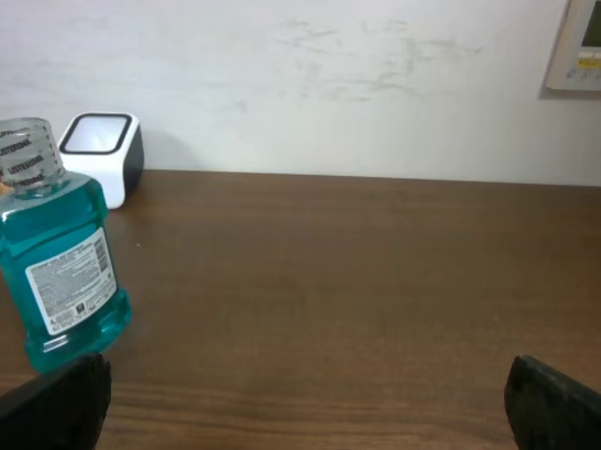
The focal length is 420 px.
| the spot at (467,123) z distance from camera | 0.60 metres |
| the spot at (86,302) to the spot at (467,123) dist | 0.54 metres |
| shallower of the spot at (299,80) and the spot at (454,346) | The spot at (454,346) |
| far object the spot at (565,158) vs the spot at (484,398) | The spot at (565,158) |
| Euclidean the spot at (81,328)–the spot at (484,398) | 0.29 metres |
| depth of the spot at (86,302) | 0.29 metres |
